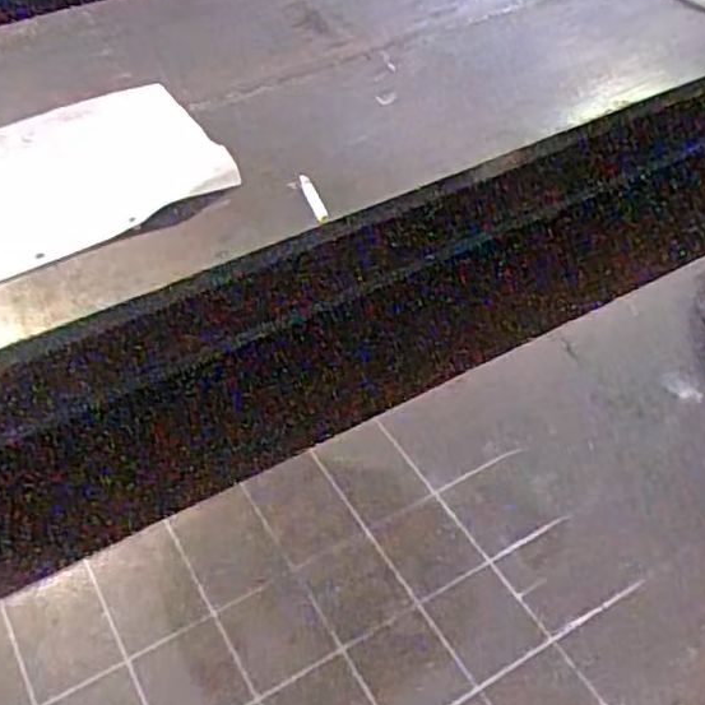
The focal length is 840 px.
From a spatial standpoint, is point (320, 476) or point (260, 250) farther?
point (260, 250)

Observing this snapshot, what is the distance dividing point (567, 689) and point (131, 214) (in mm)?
482

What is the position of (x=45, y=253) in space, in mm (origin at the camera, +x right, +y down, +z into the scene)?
(-242, -79, 664)

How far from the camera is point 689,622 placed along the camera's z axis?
1.525 feet

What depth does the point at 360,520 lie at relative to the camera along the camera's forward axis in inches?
20.01

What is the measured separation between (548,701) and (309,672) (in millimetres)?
124

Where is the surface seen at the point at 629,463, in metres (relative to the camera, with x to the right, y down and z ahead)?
(0.176, 0.070, 0.539)

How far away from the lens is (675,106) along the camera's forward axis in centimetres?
86.9

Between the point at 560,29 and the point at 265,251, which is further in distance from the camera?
the point at 560,29

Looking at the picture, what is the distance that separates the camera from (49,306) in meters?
0.634

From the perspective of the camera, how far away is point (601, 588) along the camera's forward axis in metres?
0.478

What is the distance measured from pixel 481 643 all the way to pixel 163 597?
176 millimetres

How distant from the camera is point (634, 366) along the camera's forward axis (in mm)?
586

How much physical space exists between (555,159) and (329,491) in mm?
429

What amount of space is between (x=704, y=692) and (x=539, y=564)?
0.340 ft

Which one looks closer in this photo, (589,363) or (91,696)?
(91,696)

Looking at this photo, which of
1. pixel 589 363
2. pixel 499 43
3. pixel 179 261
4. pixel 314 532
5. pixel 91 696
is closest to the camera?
pixel 91 696

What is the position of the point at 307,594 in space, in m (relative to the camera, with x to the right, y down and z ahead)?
(-0.025, 0.136, 0.478)

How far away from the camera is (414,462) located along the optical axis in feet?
1.757

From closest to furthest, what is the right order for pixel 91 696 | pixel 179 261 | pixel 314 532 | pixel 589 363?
1. pixel 91 696
2. pixel 314 532
3. pixel 589 363
4. pixel 179 261

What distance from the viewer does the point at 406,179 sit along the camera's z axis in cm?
90.8

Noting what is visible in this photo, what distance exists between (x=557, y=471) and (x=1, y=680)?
1.107ft

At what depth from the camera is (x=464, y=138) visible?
873 millimetres
